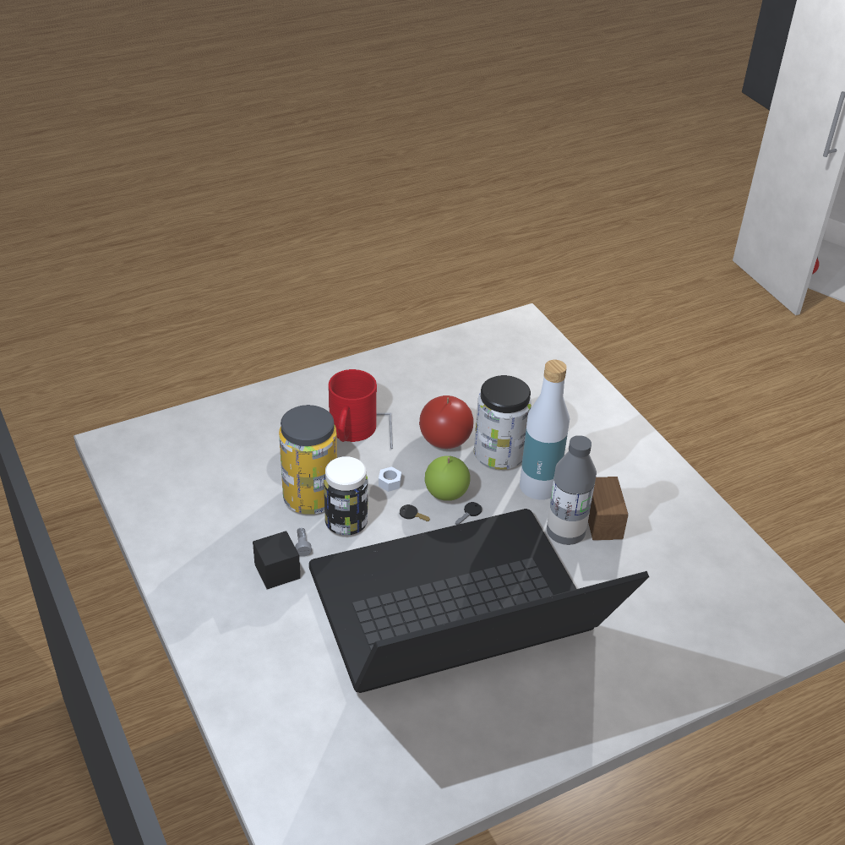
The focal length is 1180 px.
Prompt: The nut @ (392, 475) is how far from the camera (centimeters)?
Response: 178 cm

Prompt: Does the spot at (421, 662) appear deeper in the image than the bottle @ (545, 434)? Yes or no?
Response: No

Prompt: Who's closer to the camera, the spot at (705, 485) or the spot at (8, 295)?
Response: The spot at (705, 485)

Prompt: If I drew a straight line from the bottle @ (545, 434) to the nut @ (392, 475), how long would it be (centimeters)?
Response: 25 cm

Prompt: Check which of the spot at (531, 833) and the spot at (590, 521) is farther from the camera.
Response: The spot at (531, 833)

